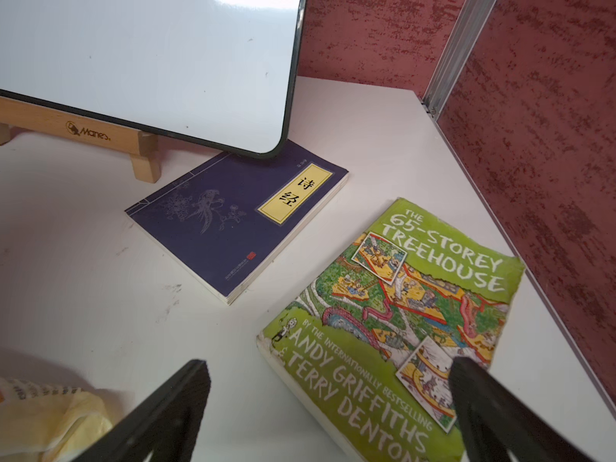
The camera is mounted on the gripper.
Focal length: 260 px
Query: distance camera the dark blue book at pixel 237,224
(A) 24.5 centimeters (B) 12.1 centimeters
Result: (A)
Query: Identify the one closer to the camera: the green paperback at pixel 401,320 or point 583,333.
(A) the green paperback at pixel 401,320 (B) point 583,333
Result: (A)
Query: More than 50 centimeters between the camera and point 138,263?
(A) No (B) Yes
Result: (A)
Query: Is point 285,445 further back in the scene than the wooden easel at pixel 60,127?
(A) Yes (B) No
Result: (B)
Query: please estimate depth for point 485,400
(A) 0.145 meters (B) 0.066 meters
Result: (B)
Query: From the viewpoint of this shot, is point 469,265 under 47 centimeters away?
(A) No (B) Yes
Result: (B)
